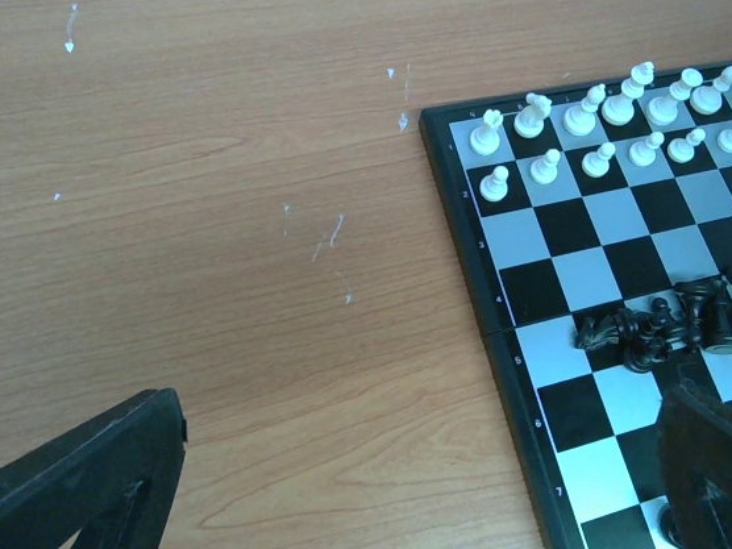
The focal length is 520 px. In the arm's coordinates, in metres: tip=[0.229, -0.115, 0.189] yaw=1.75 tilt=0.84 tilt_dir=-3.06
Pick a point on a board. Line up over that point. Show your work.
Board: at (572, 249)
Spot straight below the gripper: (382, 440)
Gap right in the picture ~ 0.102 m
Gap up in the picture ~ 0.099 m
Picture right, in the arm's axes = (cos(yaw), sin(yaw)) = (cos(1.75), sin(1.75)) = (-0.178, 0.984)
Picture up, in the arm's axes = (-sin(yaw), cos(yaw)) = (-0.984, -0.178)
Move = gap right * picture right + gap up * picture up = 0.102 * (-0.178, 0.984) + 0.099 * (-0.984, -0.178) = (-0.116, 0.083) m
Target = tip + move = (0.229, -0.115) + (-0.116, 0.083) = (0.113, -0.032) m
Distance to move = sqrt((-0.116)**2 + 0.083**2) = 0.143 m
Lined up already (within 0.02 m)? 0.143 >= 0.02, so no
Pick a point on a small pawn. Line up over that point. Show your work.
Small pawn: at (682, 148)
Spot straight below the gripper: (382, 440)
Gap right in the picture ~ 0.177 m
Gap up in the picture ~ 0.166 m
Picture right, in the arm's axes = (cos(yaw), sin(yaw)) = (cos(1.75), sin(1.75)) = (-0.178, 0.984)
Picture up, in the arm's axes = (-sin(yaw), cos(yaw)) = (-0.984, -0.178)
Move = gap right * picture right + gap up * picture up = 0.177 * (-0.178, 0.984) + 0.166 * (-0.984, -0.178) = (-0.195, 0.145) m
Target = tip + move = (0.229, -0.115) + (-0.195, 0.145) = (0.034, 0.030) m
Distance to move = sqrt((-0.195)**2 + 0.145**2) = 0.243 m
Lined up already (within 0.02 m)? 0.243 >= 0.02, so no
